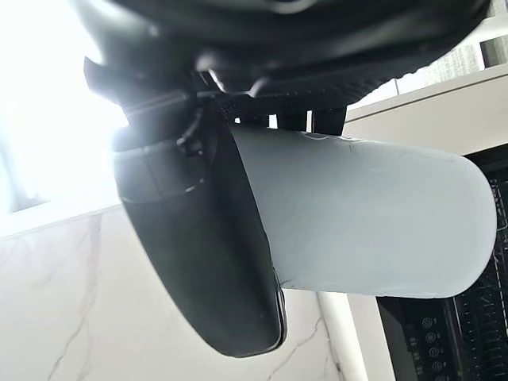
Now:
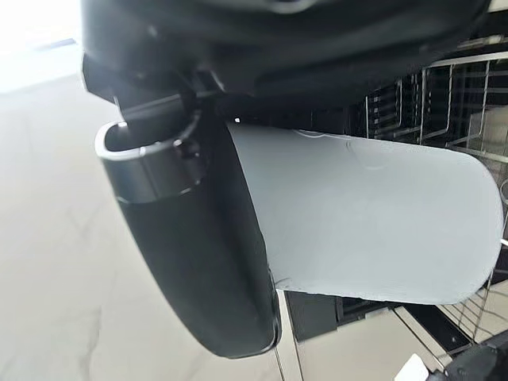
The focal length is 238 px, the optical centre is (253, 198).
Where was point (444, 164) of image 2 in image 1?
moved
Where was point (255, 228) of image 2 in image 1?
on the gripper
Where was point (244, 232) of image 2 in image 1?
on the gripper
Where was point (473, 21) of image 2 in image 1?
on the gripper
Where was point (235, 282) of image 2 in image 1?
on the gripper
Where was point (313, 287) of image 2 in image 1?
moved
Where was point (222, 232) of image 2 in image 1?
on the gripper
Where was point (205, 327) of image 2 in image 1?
on the gripper
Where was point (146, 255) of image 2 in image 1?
on the gripper
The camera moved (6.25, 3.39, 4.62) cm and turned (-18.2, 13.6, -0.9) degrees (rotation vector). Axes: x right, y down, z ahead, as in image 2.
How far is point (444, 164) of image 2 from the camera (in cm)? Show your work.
Match in image 1: it moved, so can't triangulate
Depth by eye: about 9.0 cm
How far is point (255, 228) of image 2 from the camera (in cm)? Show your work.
Match in image 1: it moves with the camera, so can't triangulate
Depth by eye: about 7.3 cm
